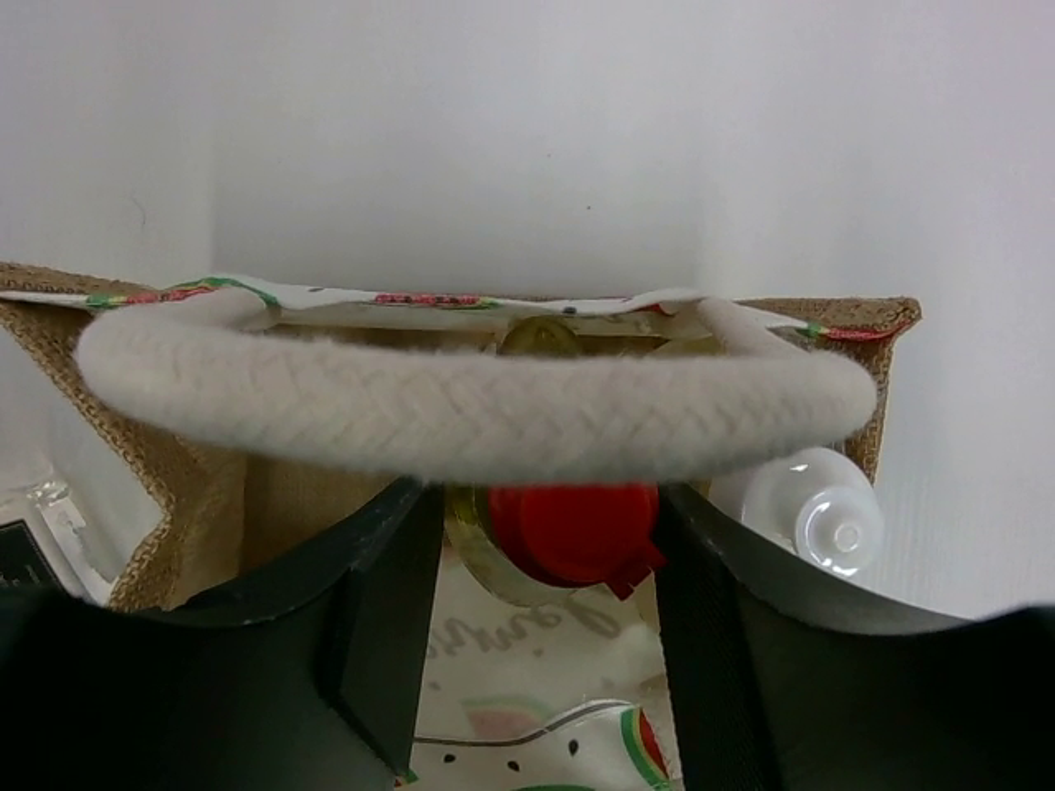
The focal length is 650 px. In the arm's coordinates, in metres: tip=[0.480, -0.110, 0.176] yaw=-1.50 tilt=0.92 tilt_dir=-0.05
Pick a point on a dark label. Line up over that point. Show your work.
Dark label: pixel (23, 567)
Where the gripper would land: (540, 479)
Offset right in the image: about -0.174 m
Offset up in the image: about -0.038 m
Image right, in the arm's axes = (cos(yaw), sin(yaw)) = (cos(-1.50), sin(-1.50)) = (0.071, -0.997)
Image up, in the arm's axes = (-sin(yaw), cos(yaw)) = (0.997, 0.071)
Move = offset right * image right + offset up * image up = -0.174 * (0.071, -0.997) + (-0.038) * (0.997, 0.071) = (-0.050, 0.171) m
Target = tip + move = (0.480, -0.110) + (-0.050, 0.171) = (0.430, 0.061) m
Distance to move = sqrt((-0.050)^2 + 0.171^2) = 0.178 m
Already lined up (within 0.02 m)? 0.178 >= 0.02, so no
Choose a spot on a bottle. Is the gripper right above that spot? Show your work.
Bottle: pixel (808, 501)
Where the gripper would land: (540, 479)
Offset right in the image: about 0.047 m
Offset up in the image: about -0.002 m
Image right, in the arm's axes = (cos(yaw), sin(yaw)) = (cos(-1.50), sin(-1.50)) = (0.071, -0.997)
Image up, in the arm's axes = (-sin(yaw), cos(yaw)) = (0.997, 0.071)
Move = offset right * image right + offset up * image up = 0.047 * (0.071, -0.997) + (-0.002) * (0.997, 0.071) = (0.001, -0.047) m
Target = tip + move = (0.480, -0.110) + (0.001, -0.047) = (0.481, -0.157) m
Distance to move = sqrt(0.001^2 + (-0.047)^2) = 0.047 m
Lined up (within 0.02 m)? 0.047 >= 0.02, so no
